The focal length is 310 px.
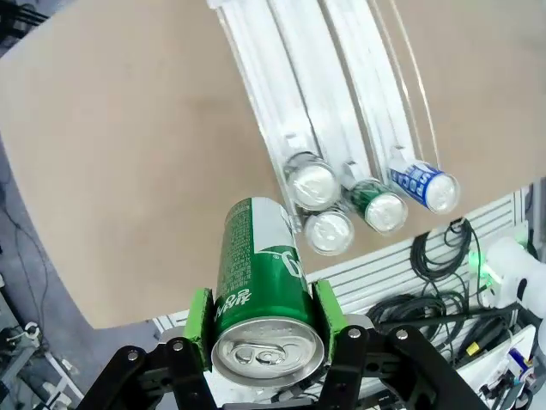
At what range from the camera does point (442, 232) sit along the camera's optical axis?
0.668 m

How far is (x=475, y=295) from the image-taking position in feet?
2.379

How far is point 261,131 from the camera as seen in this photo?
1.484 feet

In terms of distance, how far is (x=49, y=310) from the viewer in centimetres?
155.5

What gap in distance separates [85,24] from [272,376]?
1.813 ft

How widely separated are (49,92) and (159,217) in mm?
303

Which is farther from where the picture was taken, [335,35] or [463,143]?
[463,143]

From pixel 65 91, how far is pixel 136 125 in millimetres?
153

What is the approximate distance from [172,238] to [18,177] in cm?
34.1

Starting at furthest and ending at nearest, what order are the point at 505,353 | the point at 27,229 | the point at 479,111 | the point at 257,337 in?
1. the point at 27,229
2. the point at 505,353
3. the point at 479,111
4. the point at 257,337

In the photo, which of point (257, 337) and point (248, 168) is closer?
point (257, 337)

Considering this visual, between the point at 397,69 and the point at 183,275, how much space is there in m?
0.497

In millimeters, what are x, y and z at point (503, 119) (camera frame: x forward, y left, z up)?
(462, -440, 165)

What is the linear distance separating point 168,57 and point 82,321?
180.4 centimetres

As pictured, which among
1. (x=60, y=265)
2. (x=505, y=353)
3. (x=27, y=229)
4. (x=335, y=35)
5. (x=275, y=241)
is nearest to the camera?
(x=275, y=241)

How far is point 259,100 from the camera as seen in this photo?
1.433 feet

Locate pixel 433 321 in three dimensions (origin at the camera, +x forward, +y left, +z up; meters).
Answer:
(0.701, -0.423, -0.305)

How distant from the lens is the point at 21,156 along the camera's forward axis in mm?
441

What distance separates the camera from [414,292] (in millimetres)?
722

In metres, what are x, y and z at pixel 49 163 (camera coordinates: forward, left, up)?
(0.450, 0.397, 0.074)

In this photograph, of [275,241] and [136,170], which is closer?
[275,241]

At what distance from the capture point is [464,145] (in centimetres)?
47.5

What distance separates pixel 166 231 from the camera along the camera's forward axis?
1.626ft
